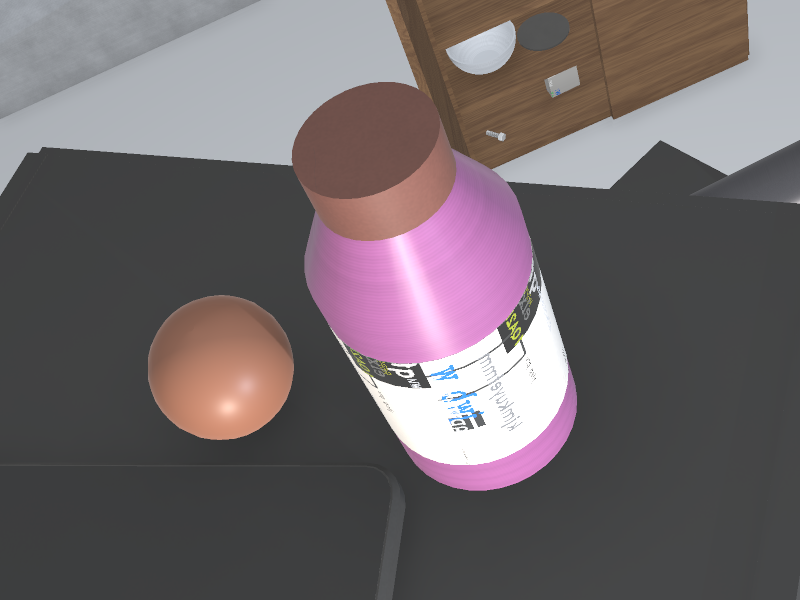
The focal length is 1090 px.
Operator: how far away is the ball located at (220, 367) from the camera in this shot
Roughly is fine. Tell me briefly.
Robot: Depth: 282mm.
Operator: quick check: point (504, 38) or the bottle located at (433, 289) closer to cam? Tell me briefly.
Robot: The bottle located at (433, 289) is closer.
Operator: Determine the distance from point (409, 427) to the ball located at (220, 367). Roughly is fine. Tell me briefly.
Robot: It's about 55mm.
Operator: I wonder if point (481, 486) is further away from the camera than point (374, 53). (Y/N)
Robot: N
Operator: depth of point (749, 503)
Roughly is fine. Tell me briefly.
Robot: That's 259mm.
